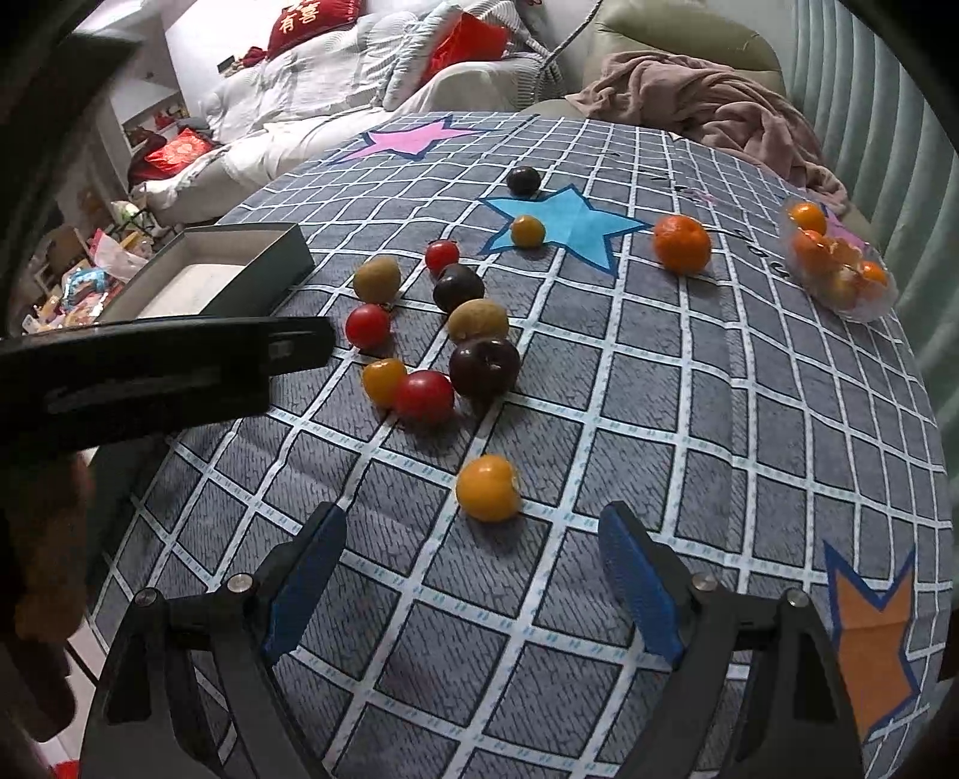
Moving rightward in the image from the red fruit at (424, 396), is the gripper heading away from or toward the tangerine at (681, 241)?
toward
Suppose the red tomato at (367, 323) stays put and the tangerine at (681, 241) is blown away from it. Would the tangerine at (681, 241) drift to the right in the photo?
yes
